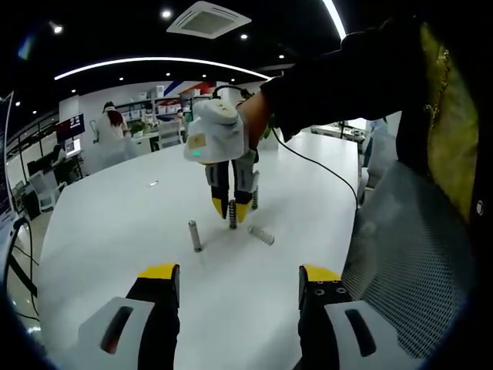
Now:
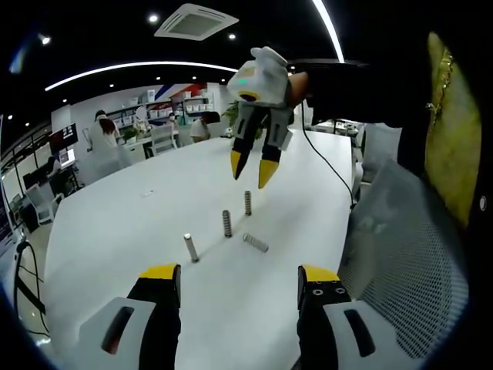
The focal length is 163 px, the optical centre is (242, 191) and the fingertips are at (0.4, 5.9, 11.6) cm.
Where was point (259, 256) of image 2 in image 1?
[264, 248]
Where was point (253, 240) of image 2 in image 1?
[258, 233]
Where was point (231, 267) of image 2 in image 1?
[235, 258]
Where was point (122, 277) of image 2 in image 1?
[120, 264]
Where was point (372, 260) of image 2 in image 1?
[376, 260]
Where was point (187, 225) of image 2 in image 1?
[191, 215]
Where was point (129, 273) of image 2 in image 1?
[128, 261]
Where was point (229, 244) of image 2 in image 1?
[234, 235]
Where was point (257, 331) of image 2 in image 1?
[258, 326]
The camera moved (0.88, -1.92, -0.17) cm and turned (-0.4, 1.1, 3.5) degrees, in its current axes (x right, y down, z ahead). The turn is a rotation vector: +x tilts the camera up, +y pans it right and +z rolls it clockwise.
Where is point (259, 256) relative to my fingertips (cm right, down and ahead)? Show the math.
Same point in image 1: (264, 248)
Lens distortion: small
Corrected for the turn = (264, 248) rotated by (0.4, -1.1, -3.5) degrees = (264, 245)
Shift in y = 245 - 256 = -11 px
Pixels from centre = 245 - 191 = 54 px
Depth = (focal length * move down - pixels from centre * move ahead) / shift = (163 * (-1.92) - 54 * (-0.17)) / (-11) = (-312.96 - (-9.18)) / (-11) = -303.78 / (-11) = 27.6 cm
Right of the camera ≈ 2.9 cm
Down from the camera ≈ 11.6 cm
Offset = (right, down, depth) - fingertips = (2.9, 11.6, 27.6) - (0.4, 5.9, 11.6) = (2.5, 5.7, 16.0) cm
If I closed now, would that point be between the fingertips? no
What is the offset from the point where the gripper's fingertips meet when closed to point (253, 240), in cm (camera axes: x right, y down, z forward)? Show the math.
Same point in image 1: (258, 233)
Lens distortion: small
Corrected for the turn = (258, 233) rotated by (0.4, -1.1, -3.5) degrees = (257, 231)
Shift in y = 231 - 240 = -9 px, too small to triangulate
Estimated depth ≈ 29.6 cm
Right of the camera ≈ 1.9 cm
Down from the camera ≈ 9.2 cm
Offset = (right, down, depth) - fingertips = (1.9, 9.2, 29.6) - (0.4, 5.9, 11.6) = (1.5, 3.3, 18.0) cm
If I closed now, would that point be between the fingertips? no
